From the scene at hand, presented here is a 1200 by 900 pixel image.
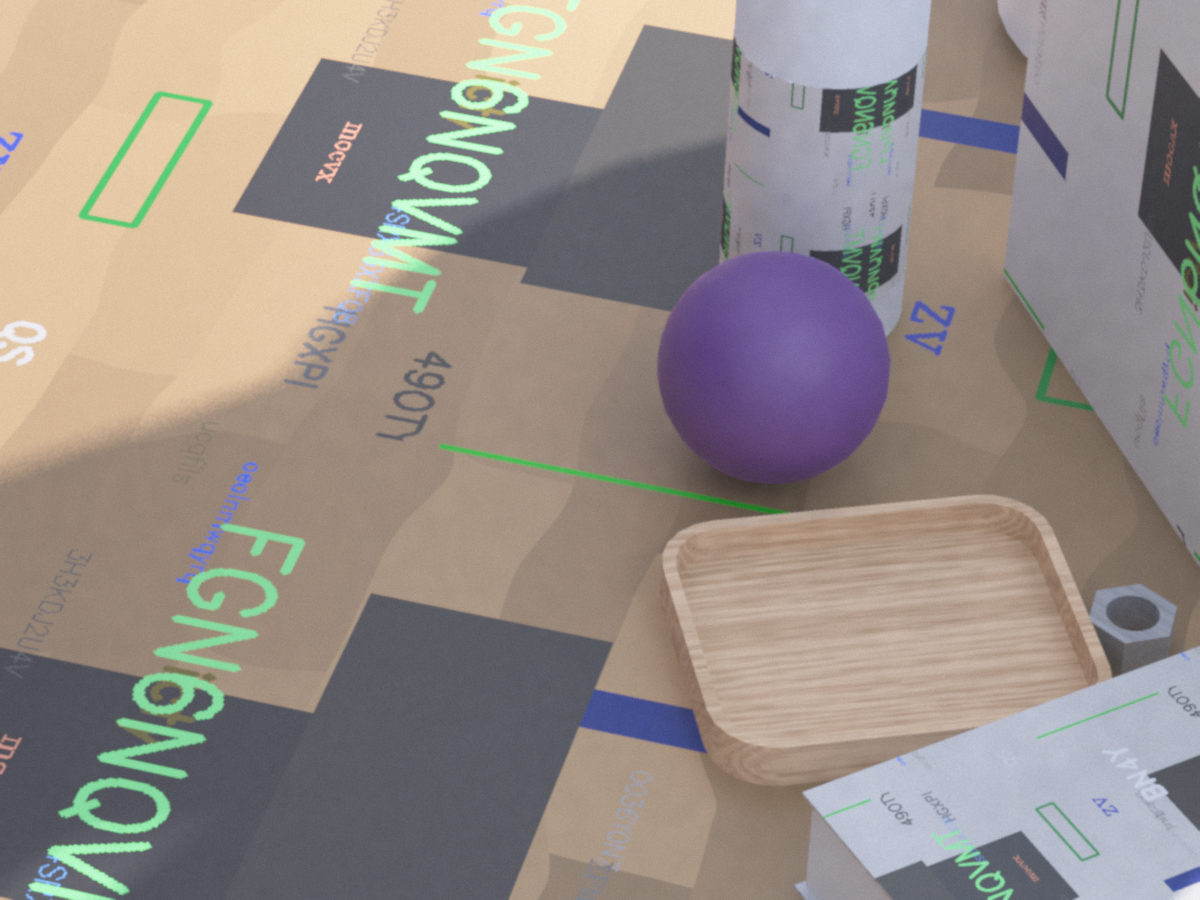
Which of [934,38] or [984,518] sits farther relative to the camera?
[934,38]

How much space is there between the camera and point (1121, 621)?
103.2cm

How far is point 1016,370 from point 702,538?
0.116 metres

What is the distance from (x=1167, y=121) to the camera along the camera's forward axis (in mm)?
1023

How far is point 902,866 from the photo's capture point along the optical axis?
0.927m

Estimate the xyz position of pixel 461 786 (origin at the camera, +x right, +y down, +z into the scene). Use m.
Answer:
(-0.031, 0.076, 0.984)

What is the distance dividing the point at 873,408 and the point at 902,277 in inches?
2.97

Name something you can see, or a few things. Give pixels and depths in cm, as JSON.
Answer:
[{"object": "ball", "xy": [773, 367], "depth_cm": 103.3}]

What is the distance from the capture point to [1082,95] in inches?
42.07

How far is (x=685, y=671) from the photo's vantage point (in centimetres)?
101.1

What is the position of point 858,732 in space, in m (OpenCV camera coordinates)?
(0.058, 0.064, 0.985)

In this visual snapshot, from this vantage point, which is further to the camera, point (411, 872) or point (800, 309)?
point (800, 309)

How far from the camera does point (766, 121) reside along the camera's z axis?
107.3cm

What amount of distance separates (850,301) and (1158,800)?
0.162 metres

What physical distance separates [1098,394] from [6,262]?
0.284 m

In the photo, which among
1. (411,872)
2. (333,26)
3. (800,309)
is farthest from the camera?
(333,26)

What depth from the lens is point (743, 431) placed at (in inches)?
40.92

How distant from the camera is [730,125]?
1090mm
